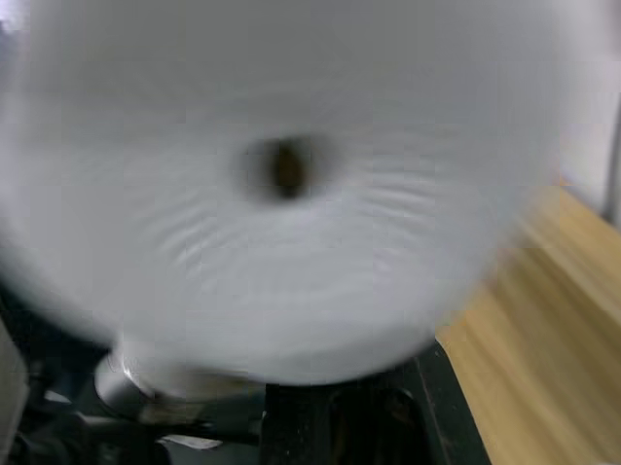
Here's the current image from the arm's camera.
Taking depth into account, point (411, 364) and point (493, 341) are 0.25 m apart.
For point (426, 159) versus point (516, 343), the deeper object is point (516, 343).
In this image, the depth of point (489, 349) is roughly 0.27 m.
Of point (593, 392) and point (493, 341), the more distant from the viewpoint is point (493, 341).
